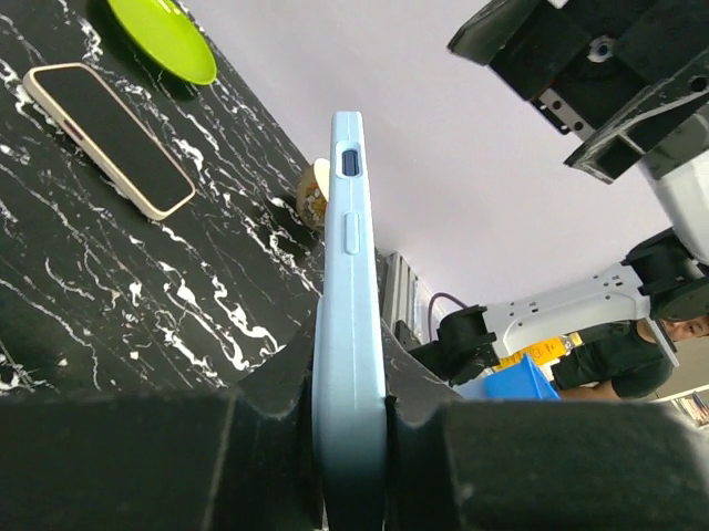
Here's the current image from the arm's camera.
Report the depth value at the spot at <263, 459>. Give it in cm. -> 4.9 cm
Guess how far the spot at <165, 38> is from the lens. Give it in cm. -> 54.3 cm
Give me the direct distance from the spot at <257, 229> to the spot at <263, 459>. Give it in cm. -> 49.2 cm
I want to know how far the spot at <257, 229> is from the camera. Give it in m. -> 0.524 m
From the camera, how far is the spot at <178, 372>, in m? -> 0.339 m
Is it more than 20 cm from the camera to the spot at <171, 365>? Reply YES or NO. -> YES
